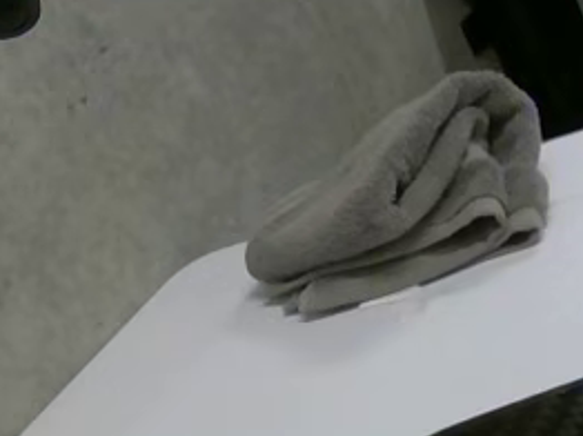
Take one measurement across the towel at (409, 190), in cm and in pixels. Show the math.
True span: about 24.5 cm
Opposite edges: (246, 257), (538, 138)
Span in the image = sqrt((538 - 246)^2 + (257 - 138)^2) = 315 px
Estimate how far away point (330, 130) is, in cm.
130.5
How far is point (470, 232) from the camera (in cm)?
59.6
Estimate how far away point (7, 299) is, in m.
0.80
